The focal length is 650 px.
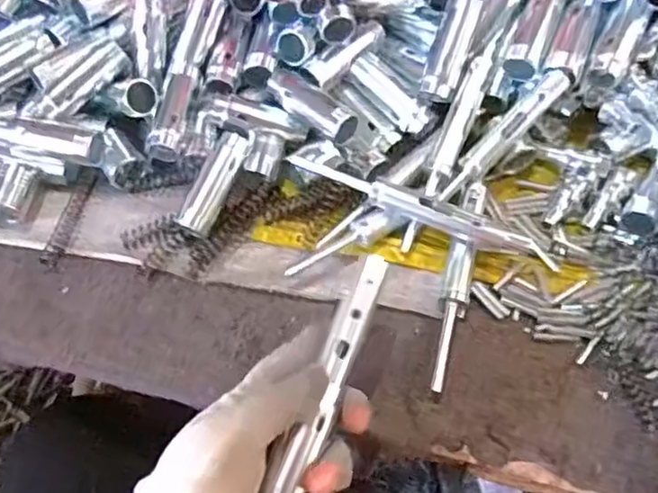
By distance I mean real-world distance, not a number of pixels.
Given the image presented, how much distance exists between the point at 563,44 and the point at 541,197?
0.336 ft

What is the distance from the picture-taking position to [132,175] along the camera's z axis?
45.2 centimetres

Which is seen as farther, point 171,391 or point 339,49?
point 339,49

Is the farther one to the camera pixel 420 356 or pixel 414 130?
pixel 414 130

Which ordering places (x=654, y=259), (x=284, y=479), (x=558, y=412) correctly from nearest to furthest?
(x=284, y=479) → (x=558, y=412) → (x=654, y=259)

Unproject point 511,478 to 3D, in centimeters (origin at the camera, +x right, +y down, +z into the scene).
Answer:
(10.3, 13.1, 37.0)

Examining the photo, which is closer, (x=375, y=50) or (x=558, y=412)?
(x=558, y=412)

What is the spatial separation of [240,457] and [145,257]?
0.595ft

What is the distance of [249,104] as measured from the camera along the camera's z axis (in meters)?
0.453

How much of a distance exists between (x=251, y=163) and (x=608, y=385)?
0.264 metres

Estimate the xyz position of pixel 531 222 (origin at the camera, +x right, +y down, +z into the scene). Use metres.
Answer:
(0.135, -0.016, 0.439)

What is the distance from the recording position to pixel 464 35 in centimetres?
43.9

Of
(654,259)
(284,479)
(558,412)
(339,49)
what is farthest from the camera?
(339,49)

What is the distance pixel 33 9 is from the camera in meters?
0.476

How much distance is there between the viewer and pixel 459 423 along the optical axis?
378 millimetres

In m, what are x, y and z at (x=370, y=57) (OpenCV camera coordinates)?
(0.030, -0.137, 0.469)

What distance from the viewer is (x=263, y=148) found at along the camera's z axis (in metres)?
0.448

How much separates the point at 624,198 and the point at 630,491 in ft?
0.609

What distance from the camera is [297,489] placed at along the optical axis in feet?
1.022

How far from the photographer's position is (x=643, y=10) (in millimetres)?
434

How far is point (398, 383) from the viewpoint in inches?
15.34

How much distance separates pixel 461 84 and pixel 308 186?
0.125 m

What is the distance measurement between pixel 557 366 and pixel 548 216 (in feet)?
0.332
